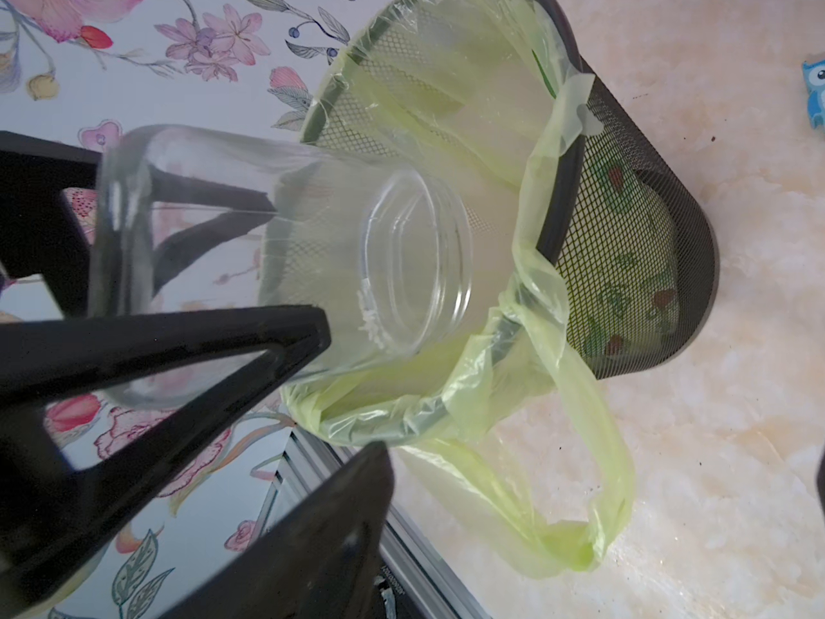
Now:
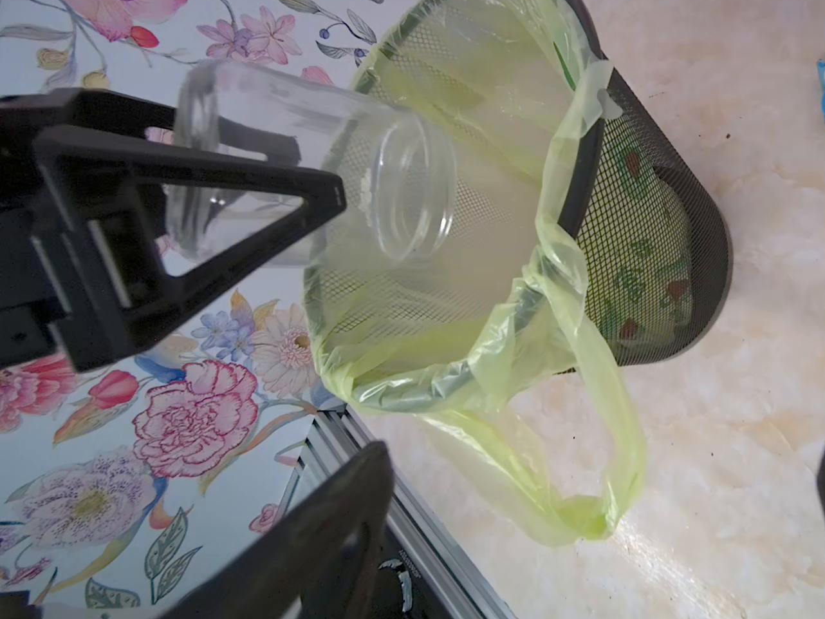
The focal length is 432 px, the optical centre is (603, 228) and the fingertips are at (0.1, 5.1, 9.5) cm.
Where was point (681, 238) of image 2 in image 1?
[665, 247]
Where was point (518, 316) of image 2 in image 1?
[495, 349]
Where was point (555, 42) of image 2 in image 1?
[533, 48]
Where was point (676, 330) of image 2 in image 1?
[663, 339]
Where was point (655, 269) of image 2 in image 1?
[639, 281]
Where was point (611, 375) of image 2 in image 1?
[595, 401]
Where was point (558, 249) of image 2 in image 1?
[537, 277]
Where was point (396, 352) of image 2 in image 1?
[366, 379]
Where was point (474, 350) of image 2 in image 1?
[448, 386]
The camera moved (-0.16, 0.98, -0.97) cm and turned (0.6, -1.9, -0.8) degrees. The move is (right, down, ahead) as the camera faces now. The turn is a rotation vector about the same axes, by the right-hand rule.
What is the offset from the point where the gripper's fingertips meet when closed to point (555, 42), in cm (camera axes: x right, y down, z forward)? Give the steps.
Same point in image 1: (533, 48)
Lens distortion: small, but non-square pixels can throw off triangulation
Depth ≈ 23.1 cm
Right of the camera ≈ -2.6 cm
Down from the camera ≈ -9.2 cm
From the fingertips = (right, down, depth) - fingertips = (-2.6, -9.2, 23.1) - (0.1, 5.1, 9.5) = (-2.7, -14.3, 13.6) cm
Between the fingers? no
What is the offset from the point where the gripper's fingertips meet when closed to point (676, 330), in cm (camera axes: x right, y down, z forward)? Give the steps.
Same point in image 1: (663, 339)
Lens distortion: small
Without the rotation = (663, 339) rotated by (-0.6, 1.9, 0.8) degrees = (676, 345)
Parallax in y = 345 - 330 = 15 px
Pixels from centre = 345 - 228 = 117 px
Depth = (focal length * move down - pixels from centre * move ahead) / parallax = (432 * 0.98 - 117 * (-0.97)) / 15 = (423.36 - (-113.49)) / 15 = 536.85 / 15 = 35.8 cm
Right of the camera ≈ 6.0 cm
Down from the camera ≈ 7.9 cm
From the fingertips = (right, down, depth) - fingertips = (6.0, 7.9, 35.8) - (0.1, 5.1, 9.5) = (5.9, 2.8, 26.3) cm
Between the fingers? no
